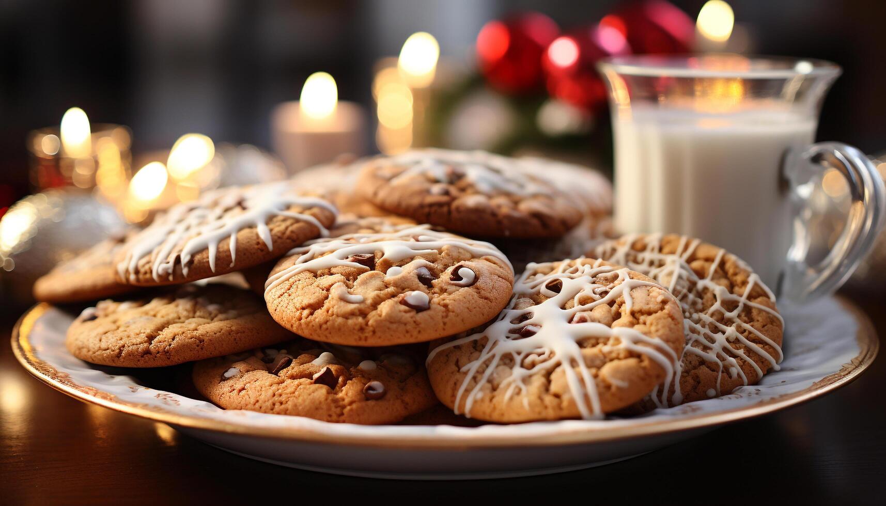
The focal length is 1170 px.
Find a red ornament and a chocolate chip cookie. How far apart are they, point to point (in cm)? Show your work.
Red ornament: at (581, 65), depth ≈ 59.4 cm
Chocolate chip cookie: at (563, 347), depth ≈ 38.0 cm
Difference in the image plane ≈ 13.0 cm
Depth difference = 59.4 − 38.0 = 21.4 cm
Straight-line distance = √(difference in the image plane² + depth difference²) = √(13.0² + 21.4²) = 25.0 cm
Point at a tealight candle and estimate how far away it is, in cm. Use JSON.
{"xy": [80, 154], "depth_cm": 58.5}
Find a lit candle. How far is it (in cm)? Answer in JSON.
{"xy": [317, 125], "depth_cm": 67.9}
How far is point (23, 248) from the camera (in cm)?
51.4
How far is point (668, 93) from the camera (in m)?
0.473
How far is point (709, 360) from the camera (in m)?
0.399
